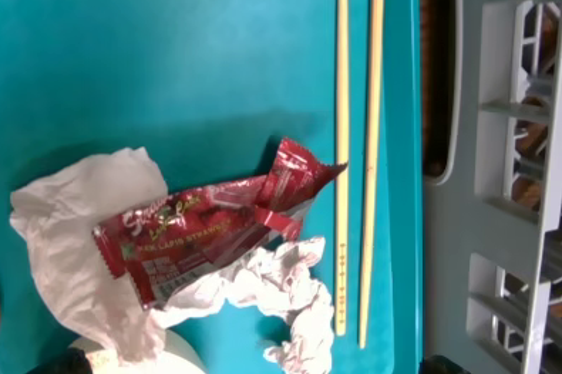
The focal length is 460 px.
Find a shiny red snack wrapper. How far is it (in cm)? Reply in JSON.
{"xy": [174, 239], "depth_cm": 25.0}
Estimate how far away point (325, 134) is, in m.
0.282
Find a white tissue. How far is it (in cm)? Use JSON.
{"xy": [114, 182], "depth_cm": 25.6}
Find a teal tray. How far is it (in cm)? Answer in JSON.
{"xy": [50, 59], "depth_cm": 24.0}
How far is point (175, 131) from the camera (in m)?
0.265
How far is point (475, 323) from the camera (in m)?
0.288
